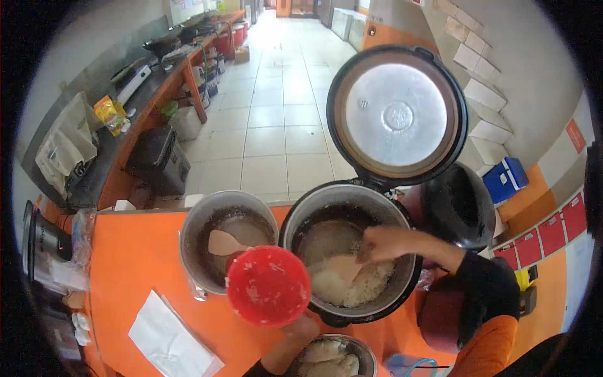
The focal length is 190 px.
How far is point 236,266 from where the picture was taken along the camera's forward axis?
19.4 centimetres

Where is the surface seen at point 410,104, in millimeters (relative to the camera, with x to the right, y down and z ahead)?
(184, -149, 277)

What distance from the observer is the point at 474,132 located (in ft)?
3.952

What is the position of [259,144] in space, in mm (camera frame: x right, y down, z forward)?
(-451, -446, 1831)

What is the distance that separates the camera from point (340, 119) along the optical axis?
33.0 centimetres

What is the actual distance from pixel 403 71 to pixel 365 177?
219 mm

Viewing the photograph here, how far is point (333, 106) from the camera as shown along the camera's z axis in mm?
315

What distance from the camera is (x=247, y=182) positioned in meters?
1.634

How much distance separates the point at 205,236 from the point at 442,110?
60.4 cm

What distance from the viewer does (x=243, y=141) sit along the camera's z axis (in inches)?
72.17

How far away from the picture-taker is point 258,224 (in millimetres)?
539

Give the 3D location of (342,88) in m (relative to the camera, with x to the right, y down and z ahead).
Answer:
(0.064, -0.175, 0.296)

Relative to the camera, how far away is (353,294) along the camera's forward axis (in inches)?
12.17

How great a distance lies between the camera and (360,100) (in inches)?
12.08

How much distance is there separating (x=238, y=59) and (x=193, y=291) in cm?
348.3

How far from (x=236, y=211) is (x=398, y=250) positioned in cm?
43.0

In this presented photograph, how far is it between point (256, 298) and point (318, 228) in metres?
0.253
